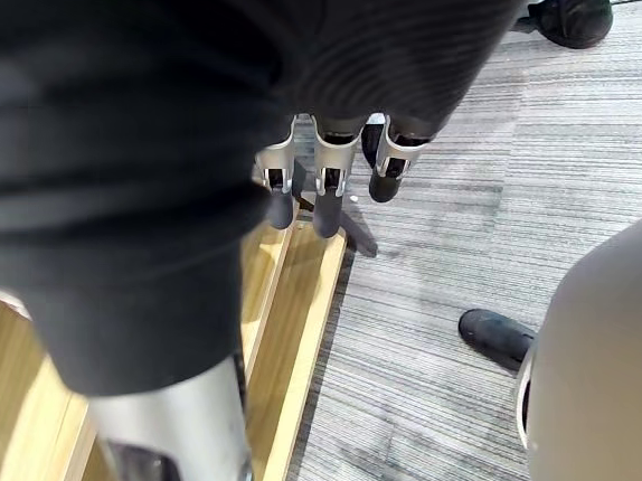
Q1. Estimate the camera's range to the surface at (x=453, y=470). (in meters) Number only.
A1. 0.501

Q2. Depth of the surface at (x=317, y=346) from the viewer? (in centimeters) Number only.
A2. 54.9

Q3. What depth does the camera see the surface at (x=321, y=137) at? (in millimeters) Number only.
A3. 122

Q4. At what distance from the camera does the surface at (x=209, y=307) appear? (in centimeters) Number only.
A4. 5.4

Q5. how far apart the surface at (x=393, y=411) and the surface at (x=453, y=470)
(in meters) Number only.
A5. 0.111

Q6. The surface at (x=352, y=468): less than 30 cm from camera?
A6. no

